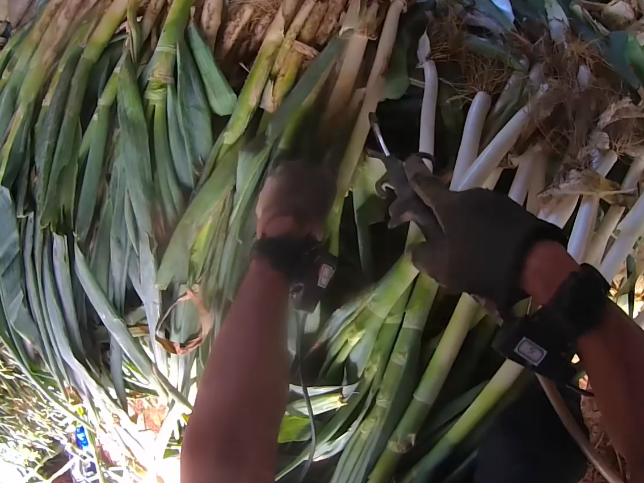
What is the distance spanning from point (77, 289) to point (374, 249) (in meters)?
0.41

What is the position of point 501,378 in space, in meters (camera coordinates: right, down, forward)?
(0.180, 0.134, 0.294)

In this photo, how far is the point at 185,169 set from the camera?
1.426 ft

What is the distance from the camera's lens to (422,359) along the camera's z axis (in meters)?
0.36

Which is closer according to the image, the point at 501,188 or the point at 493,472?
the point at 493,472

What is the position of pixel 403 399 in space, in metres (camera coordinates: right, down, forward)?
(0.089, 0.170, 0.342)

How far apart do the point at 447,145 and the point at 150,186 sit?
1.312 ft

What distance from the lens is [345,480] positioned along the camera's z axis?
34.1cm

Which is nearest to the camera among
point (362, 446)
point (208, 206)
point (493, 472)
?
point (493, 472)

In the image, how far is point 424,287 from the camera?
1.213 ft

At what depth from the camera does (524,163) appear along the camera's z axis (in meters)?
0.35

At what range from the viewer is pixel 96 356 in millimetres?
440

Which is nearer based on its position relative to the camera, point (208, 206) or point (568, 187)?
point (568, 187)

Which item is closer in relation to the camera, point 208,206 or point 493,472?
point 493,472

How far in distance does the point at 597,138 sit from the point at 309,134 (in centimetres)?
36.7

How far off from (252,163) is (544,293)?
338mm

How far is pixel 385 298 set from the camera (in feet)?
1.22

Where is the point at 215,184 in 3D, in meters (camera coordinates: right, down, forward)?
(-0.134, -0.073, 0.421)

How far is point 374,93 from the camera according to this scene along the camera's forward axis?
438 mm

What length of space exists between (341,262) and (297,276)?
132 mm

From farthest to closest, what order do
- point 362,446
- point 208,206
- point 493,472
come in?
1. point 208,206
2. point 362,446
3. point 493,472

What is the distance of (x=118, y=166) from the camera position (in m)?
0.38

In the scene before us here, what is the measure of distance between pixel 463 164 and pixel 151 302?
1.462ft
